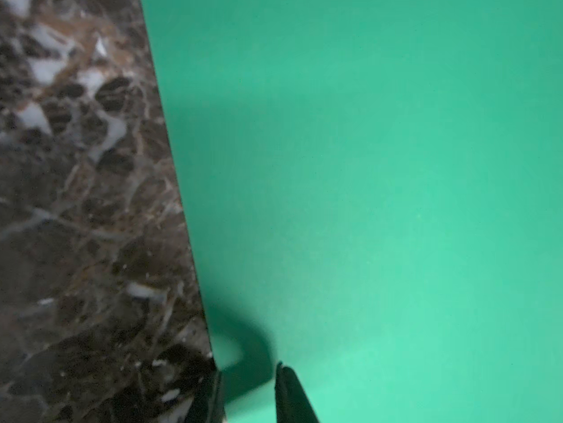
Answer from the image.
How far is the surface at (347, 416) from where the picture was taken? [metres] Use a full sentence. The estimated depth of the surface at (347, 416) from the camera is 0.110 metres.
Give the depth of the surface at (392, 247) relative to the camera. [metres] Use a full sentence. Relative to the camera, the surface at (392, 247) sits at a depth of 0.100 metres.
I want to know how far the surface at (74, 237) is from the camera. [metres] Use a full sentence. The surface at (74, 237) is at a depth of 0.070 metres.
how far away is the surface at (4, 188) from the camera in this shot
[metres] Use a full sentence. The range from the camera to the surface at (4, 188) is 0.063 metres.
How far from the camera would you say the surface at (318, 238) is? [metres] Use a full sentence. From the viewpoint of this photo, the surface at (318, 238) is 0.092 metres away.
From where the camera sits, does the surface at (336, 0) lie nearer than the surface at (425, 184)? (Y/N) Y
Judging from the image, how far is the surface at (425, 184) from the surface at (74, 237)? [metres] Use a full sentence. The straight-line distance between the surface at (425, 184) and the surface at (74, 237) is 0.101 metres.
